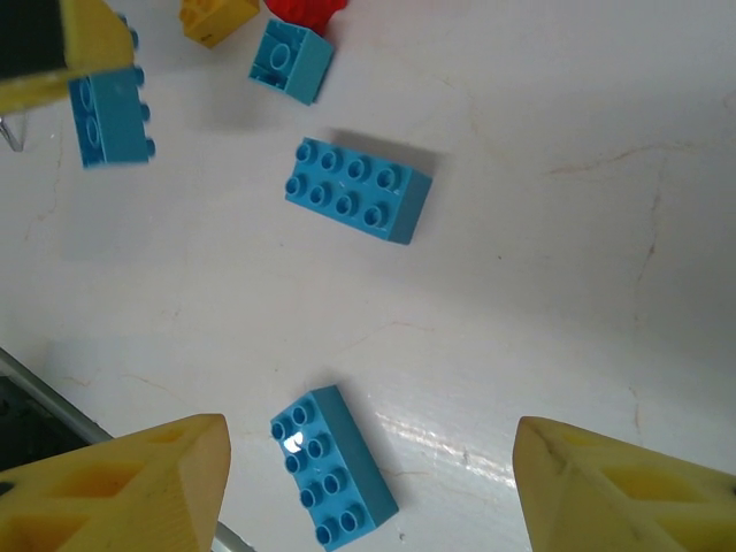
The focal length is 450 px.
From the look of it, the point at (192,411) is 28.1 cm from the camera.
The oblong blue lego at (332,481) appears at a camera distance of 19.5 cm.
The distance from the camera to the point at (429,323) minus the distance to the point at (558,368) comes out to 3.0 cm.
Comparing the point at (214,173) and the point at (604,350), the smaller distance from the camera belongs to the point at (604,350).
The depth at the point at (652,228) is 15.1 cm.
